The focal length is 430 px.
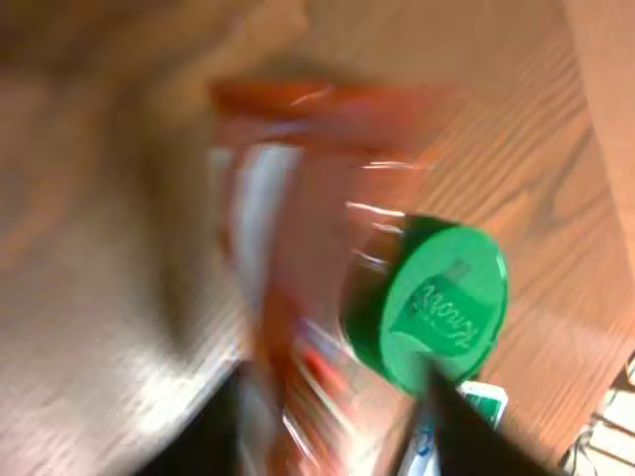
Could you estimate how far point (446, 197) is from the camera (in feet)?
0.87

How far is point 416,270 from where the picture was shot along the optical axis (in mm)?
150

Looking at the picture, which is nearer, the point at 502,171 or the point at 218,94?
the point at 218,94

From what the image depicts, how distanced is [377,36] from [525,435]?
0.34 m

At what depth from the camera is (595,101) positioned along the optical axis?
1.061 feet

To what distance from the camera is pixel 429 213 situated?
0.26 metres

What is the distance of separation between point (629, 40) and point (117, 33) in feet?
1.22

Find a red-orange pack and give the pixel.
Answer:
[303, 198]

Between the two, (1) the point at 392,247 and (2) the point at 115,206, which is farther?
(2) the point at 115,206

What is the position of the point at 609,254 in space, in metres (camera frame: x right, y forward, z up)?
(0.260, 0.376, -0.015)

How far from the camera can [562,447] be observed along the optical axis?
396 mm

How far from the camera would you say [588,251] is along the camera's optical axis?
358 millimetres

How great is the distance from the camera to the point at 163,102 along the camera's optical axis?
0.578ft

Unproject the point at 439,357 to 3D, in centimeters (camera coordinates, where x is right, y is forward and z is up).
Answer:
(4.5, 15.8, -4.4)

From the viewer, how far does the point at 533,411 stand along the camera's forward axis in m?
0.36

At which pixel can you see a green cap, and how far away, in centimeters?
(427, 307), 15.4 centimeters

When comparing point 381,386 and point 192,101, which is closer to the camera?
point 192,101

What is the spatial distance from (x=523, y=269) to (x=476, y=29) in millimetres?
171

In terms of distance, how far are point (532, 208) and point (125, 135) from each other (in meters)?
0.27
